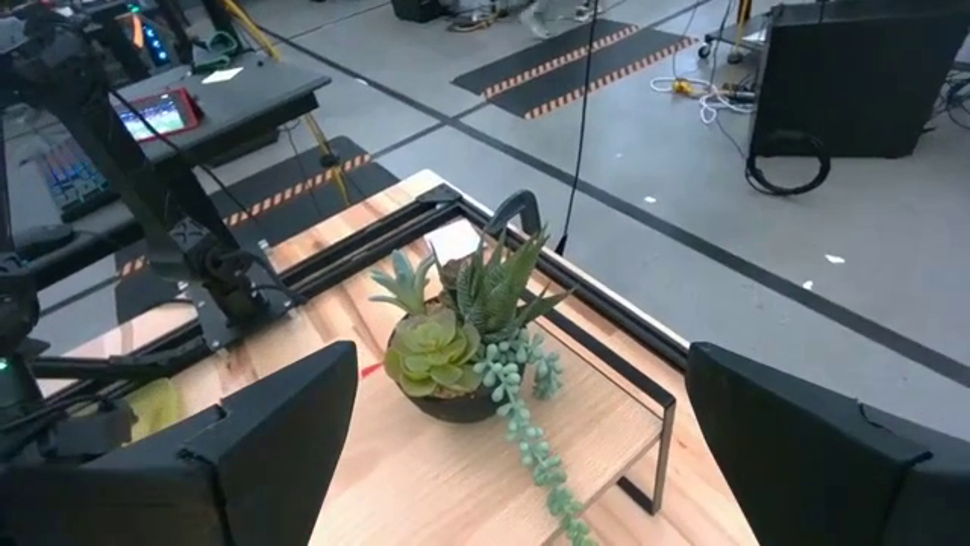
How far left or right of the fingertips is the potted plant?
Left by 0.022 metres
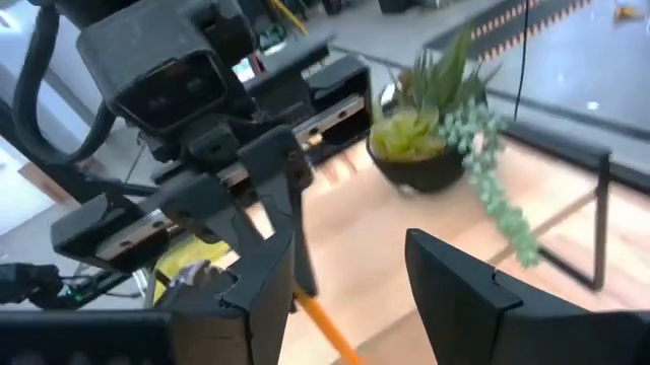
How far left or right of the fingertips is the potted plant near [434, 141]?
Right by 0.088 metres
